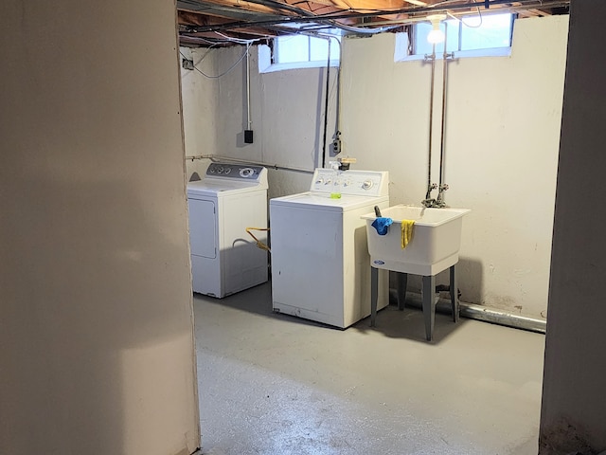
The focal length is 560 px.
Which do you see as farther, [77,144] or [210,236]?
[210,236]

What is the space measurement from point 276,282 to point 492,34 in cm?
211

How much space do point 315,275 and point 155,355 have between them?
5.60 feet

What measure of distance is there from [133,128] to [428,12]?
2090mm

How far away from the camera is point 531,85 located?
11.1ft

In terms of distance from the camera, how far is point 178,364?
7.03ft

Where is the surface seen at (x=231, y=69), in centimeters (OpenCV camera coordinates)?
(-61, -134, 477)

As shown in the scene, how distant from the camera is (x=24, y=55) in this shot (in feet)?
5.06

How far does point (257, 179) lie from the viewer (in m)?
4.42

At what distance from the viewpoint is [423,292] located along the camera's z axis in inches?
133

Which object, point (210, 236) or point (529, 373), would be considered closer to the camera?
point (529, 373)

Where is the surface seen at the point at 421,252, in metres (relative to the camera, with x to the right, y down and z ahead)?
(0.69, 0.15, 3.27)

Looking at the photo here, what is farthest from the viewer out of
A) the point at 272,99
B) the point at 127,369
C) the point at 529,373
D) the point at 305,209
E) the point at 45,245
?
the point at 272,99

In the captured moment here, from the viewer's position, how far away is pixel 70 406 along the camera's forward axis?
1760mm

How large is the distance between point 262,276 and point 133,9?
9.66 ft

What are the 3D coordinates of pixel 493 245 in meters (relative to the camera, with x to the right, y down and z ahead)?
(1.25, 0.12, 3.69)

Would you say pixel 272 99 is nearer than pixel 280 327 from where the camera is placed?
No

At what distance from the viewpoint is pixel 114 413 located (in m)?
1.91

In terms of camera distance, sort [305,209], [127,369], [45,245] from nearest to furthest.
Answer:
1. [45,245]
2. [127,369]
3. [305,209]

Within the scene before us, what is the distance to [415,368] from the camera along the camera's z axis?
305 cm

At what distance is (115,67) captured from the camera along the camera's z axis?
5.89ft

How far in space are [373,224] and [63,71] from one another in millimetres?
2084

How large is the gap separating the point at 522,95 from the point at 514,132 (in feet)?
0.73
